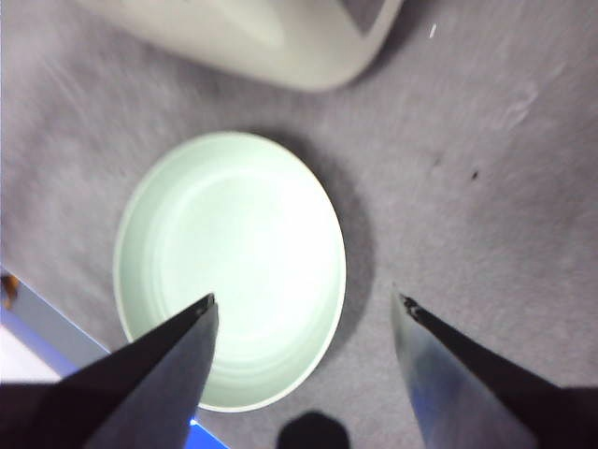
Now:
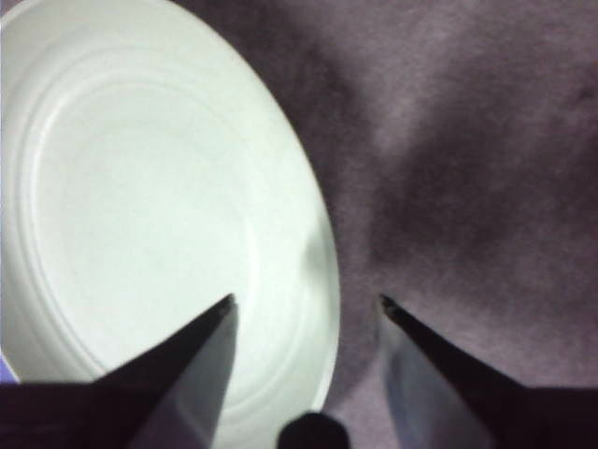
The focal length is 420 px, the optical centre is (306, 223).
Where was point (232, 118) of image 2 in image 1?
[283, 186]
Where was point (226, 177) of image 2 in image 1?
[280, 216]
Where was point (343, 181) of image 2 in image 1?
[339, 210]
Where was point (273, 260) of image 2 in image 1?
[305, 257]
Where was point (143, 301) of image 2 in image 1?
[226, 299]
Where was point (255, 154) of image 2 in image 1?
[295, 202]
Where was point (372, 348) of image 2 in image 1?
[361, 296]
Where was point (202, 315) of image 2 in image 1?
on the gripper
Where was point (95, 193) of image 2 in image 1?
[202, 238]
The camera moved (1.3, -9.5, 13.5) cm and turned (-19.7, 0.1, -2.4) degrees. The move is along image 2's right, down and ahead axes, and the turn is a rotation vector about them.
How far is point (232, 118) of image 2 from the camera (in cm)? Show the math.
In image 1: (283, 186)
Lens distortion: small
With the camera's turn undone = (283, 186) rotated by (19.7, -0.1, 2.4) degrees = (285, 28)
Disparity in y = 28 - 118 = -90 px
Pixels from centre = 28 - 223 = -195 px
Depth = (focal length * move down - pixels from centre * move ahead) / disparity = (420 * (-9.5) - (-195) * 13.5) / (-90) = (-3990 - (-2632.5)) / (-90) = -1357.5 / (-90) = 15.1 cm
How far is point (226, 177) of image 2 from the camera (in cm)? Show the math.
In image 1: (280, 216)
Lens distortion: small
With the camera's turn undone = (280, 216) rotated by (19.7, -0.1, 2.4) degrees = (281, 63)
Disparity in y = 63 - 177 = -114 px
Pixels from centre = 63 - 223 = -160 px
Depth = (focal length * move down - pixels from centre * move ahead) / disparity = (420 * (-9.5) - (-160) * 13.5) / (-114) = (-3990 - (-2160)) / (-114) = -1830 / (-114) = 16.1 cm
